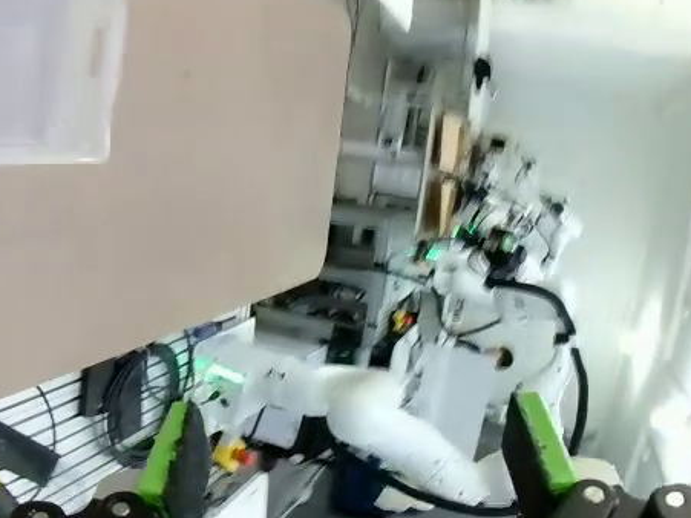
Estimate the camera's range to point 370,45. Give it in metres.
Around 3.767 metres.
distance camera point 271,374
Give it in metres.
Around 1.090 metres.
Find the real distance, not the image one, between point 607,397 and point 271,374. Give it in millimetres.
Around 4285 millimetres.
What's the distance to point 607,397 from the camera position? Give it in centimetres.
Around 445.1 centimetres.
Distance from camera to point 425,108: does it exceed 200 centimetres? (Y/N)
Y.
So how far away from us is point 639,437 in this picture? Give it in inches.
Around 130.0 inches.
